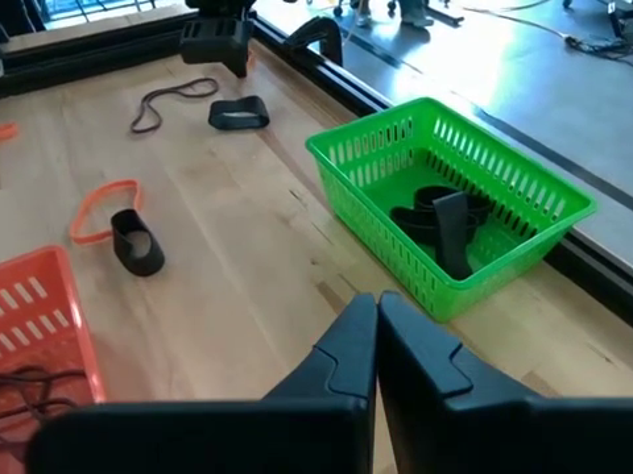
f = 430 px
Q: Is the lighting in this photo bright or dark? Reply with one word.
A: Bright
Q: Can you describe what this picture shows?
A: A wooden table holds a green basket and an orange-red basket with black and orange bands and a dark cord lying around, seen past dark gripper fingers.
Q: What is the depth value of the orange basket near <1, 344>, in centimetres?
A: 24.2 cm
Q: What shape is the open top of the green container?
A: A rounded rectangle
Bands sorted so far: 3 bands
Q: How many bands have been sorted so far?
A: 3 bands
